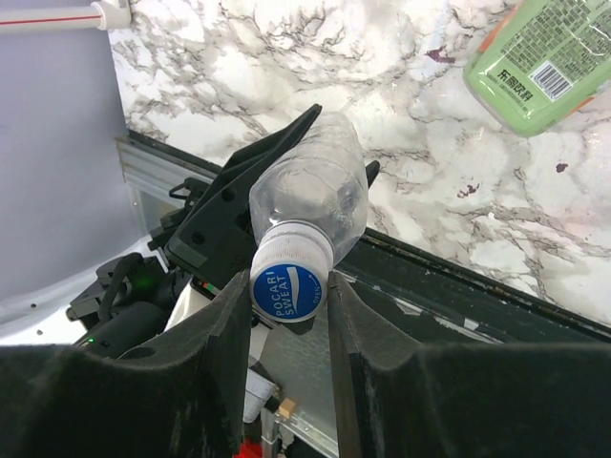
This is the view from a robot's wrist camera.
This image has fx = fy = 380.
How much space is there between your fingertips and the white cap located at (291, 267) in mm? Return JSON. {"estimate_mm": 22}
